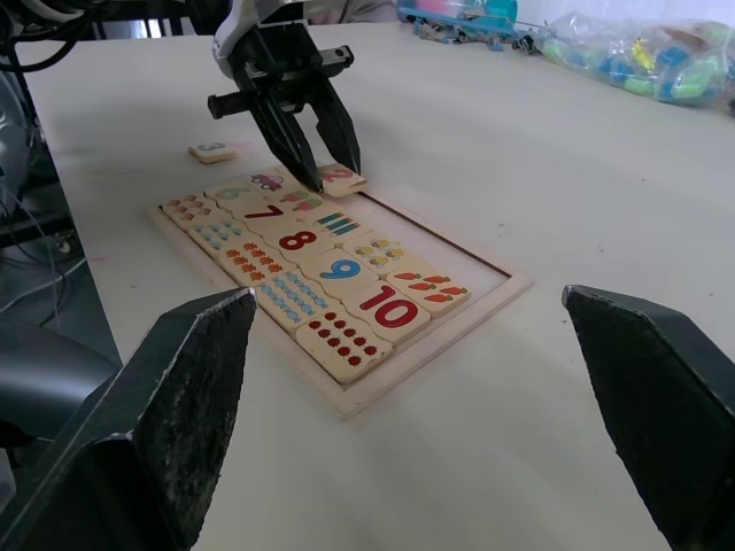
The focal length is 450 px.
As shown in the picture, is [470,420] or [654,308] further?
[470,420]

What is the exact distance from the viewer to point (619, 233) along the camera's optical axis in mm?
287

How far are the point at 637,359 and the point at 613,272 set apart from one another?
7.98 inches

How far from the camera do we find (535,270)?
25.3cm

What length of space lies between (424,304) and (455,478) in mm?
84

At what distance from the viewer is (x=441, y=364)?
19.6cm

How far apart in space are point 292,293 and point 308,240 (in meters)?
0.046

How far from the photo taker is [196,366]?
7.2 centimetres

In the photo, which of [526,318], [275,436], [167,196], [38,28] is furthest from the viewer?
[38,28]

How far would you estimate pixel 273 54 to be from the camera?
0.280m

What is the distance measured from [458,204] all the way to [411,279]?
3.93 inches

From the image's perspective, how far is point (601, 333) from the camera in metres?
0.087

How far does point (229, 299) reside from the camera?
0.091 meters

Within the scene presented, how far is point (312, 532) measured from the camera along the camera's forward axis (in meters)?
0.139

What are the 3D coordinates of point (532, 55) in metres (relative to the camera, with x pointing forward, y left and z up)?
(0.732, -0.275, 0.349)

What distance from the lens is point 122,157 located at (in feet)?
1.161

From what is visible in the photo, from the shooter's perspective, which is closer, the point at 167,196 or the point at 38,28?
the point at 167,196

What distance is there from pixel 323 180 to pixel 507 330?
0.156 meters

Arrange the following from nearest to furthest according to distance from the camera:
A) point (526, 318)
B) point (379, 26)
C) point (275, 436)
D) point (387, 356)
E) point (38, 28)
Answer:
point (275, 436), point (387, 356), point (526, 318), point (38, 28), point (379, 26)

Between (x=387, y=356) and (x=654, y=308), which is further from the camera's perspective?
(x=387, y=356)

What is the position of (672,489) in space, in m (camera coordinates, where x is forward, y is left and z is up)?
(0.067, -0.047, -0.034)

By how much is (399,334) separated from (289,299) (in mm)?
57

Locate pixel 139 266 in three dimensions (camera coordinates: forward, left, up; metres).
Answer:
(0.243, 0.122, 0.001)
